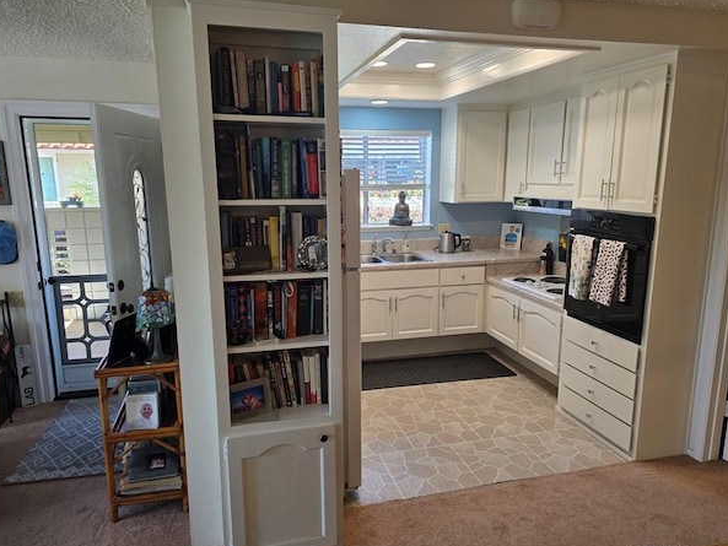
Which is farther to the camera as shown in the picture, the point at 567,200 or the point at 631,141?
the point at 567,200

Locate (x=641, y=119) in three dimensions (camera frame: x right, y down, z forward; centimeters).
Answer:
(150, -83, 259)

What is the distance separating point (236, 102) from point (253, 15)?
12.3 inches

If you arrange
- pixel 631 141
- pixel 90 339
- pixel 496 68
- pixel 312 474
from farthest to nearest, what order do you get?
pixel 90 339 → pixel 496 68 → pixel 631 141 → pixel 312 474

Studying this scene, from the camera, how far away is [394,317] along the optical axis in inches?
161

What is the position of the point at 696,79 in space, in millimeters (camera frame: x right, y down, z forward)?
(1691, -987, 2441)

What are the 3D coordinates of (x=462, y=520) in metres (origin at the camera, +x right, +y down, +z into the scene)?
(0.47, 1.19, 2.31)

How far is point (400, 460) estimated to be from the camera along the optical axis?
9.23 ft

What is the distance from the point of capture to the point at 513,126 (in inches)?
166

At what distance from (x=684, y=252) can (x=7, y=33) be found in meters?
3.86

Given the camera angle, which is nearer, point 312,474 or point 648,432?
point 312,474

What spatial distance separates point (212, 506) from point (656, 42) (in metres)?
2.95

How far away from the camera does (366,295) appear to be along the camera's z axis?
3.98 metres

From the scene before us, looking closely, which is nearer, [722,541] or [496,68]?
[722,541]

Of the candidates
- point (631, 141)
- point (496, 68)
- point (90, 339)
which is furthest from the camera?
point (90, 339)

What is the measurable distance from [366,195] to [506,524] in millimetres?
3096

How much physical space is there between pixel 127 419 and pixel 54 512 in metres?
0.65

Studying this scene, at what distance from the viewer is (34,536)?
220 centimetres

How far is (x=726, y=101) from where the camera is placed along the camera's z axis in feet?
8.24

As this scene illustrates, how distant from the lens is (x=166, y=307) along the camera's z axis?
84.4 inches

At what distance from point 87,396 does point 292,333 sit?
2.49 m

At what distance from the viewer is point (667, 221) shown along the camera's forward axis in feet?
8.39

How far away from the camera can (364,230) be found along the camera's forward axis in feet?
14.9
